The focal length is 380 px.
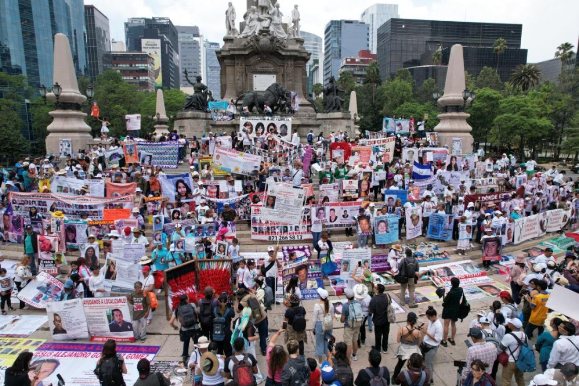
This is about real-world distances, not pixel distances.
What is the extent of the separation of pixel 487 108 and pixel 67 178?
51.4m

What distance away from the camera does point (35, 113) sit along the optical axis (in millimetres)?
56719

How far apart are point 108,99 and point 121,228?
5549cm

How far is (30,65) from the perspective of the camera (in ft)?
252

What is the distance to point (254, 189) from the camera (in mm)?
15797

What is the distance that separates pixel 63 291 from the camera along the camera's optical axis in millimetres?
8867

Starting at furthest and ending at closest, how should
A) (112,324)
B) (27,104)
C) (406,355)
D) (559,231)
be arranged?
1. (27,104)
2. (559,231)
3. (112,324)
4. (406,355)

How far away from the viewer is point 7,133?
44.8 metres

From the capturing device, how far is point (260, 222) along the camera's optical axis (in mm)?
12578

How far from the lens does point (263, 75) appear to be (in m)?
31.0

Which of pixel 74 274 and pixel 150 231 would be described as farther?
pixel 150 231

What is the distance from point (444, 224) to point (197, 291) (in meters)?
8.59

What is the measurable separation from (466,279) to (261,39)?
24.7 meters

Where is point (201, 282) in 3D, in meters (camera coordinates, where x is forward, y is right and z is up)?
(9.22, -2.14, -2.16)

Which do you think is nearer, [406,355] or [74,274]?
[406,355]

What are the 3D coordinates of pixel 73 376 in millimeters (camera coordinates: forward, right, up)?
(7008, -3978, -3391)

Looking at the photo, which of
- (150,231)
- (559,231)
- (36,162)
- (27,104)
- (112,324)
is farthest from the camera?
(27,104)

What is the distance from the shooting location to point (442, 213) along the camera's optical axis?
13.1m

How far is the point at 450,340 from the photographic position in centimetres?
825

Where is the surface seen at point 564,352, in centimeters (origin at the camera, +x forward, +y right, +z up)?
(568, 411, -239)

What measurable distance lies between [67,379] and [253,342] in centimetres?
346

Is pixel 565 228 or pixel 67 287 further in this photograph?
pixel 565 228

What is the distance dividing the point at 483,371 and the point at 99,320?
742 centimetres
